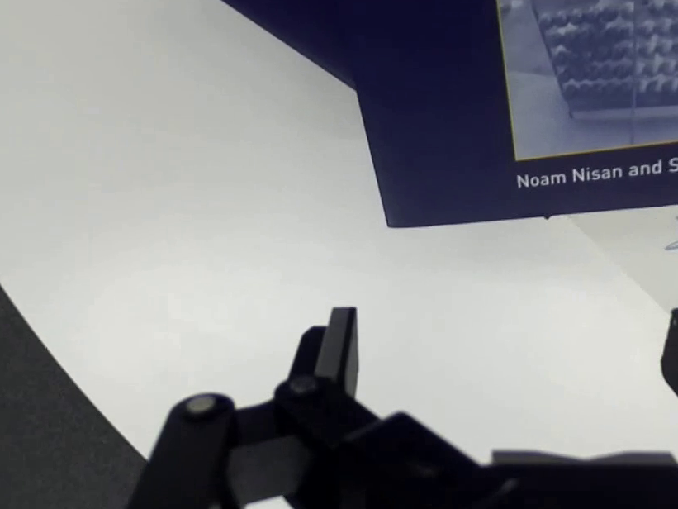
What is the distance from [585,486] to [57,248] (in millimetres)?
441

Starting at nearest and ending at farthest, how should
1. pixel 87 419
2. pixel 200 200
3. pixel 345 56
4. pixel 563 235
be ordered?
1. pixel 345 56
2. pixel 563 235
3. pixel 200 200
4. pixel 87 419

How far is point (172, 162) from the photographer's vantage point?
1.210ft

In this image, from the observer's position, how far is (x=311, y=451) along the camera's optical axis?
4.16 inches

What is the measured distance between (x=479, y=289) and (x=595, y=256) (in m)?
0.069

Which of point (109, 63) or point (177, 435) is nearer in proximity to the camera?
point (177, 435)

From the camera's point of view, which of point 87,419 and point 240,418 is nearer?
point 240,418

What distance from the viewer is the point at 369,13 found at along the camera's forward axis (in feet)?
0.763

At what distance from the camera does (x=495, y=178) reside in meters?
0.244

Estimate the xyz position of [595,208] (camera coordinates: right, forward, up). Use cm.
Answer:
(11.1, 23.5, 2.0)

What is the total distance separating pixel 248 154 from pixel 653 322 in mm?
253

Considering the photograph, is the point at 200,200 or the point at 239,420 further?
the point at 200,200

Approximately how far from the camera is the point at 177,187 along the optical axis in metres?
0.376

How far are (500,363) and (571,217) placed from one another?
0.393 feet

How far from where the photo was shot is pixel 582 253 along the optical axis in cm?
29.5

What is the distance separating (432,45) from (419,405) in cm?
25.1

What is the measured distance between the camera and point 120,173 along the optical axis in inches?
15.29

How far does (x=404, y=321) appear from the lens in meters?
0.361

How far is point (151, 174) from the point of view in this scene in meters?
0.380

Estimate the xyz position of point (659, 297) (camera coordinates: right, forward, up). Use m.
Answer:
(0.165, 0.276, -0.022)

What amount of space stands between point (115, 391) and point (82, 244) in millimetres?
147

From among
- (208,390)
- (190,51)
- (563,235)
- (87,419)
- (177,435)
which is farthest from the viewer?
(87,419)

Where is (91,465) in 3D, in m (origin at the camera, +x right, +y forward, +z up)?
(-0.844, 2.039, -0.727)
